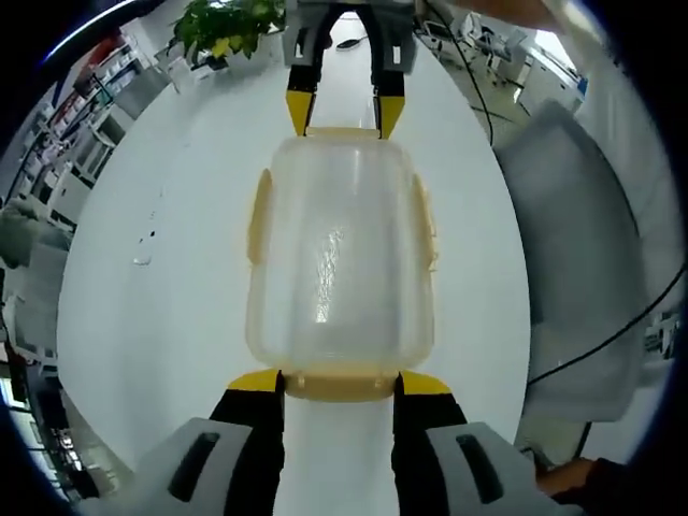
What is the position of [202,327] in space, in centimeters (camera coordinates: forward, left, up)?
(24.4, 17.7, -7.9)

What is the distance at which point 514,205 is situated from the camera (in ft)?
0.906

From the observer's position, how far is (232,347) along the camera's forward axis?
0.771 ft

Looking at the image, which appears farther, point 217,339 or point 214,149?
point 214,149

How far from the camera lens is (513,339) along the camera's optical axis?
8.37 inches

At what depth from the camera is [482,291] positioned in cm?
23.5

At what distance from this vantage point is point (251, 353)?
0.762 feet

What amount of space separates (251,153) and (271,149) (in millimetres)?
38

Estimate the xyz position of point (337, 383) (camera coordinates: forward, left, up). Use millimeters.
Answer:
(109, 2, -62)

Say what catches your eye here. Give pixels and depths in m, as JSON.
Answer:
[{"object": "glossy table", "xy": [161, 280], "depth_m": 0.268}]

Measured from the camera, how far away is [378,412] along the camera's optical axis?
0.672ft

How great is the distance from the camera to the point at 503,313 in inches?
8.82

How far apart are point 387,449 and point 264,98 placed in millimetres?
652

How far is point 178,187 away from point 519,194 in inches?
23.04

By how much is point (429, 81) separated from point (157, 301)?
28.11 inches

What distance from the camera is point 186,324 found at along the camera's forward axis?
9.70 inches

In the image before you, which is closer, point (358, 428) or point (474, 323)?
point (358, 428)

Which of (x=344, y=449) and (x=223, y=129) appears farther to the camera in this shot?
(x=223, y=129)
